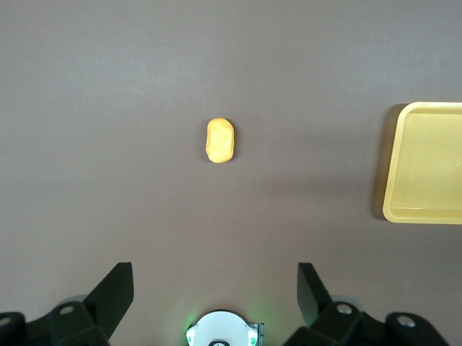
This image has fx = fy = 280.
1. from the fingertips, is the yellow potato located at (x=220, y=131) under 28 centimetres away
nope
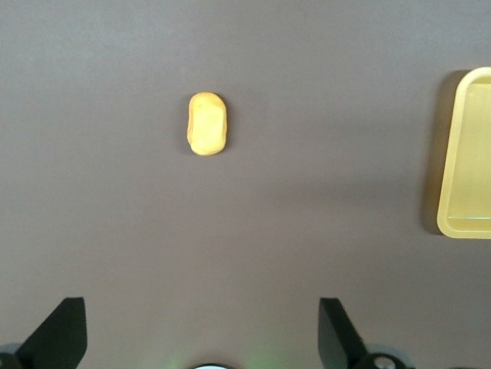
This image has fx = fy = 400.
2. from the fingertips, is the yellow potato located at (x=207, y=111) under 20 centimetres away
nope
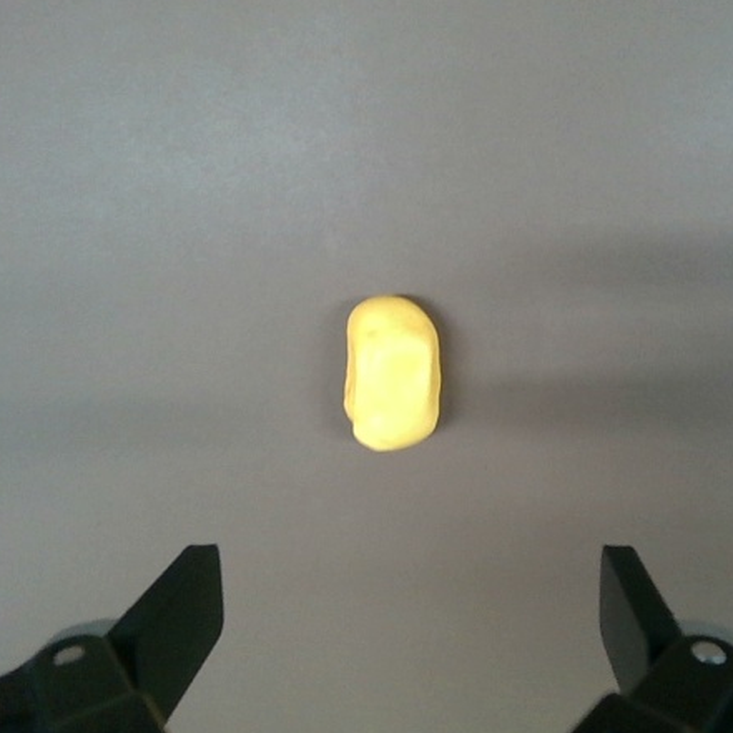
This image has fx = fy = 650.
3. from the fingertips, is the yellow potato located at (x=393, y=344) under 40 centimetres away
yep
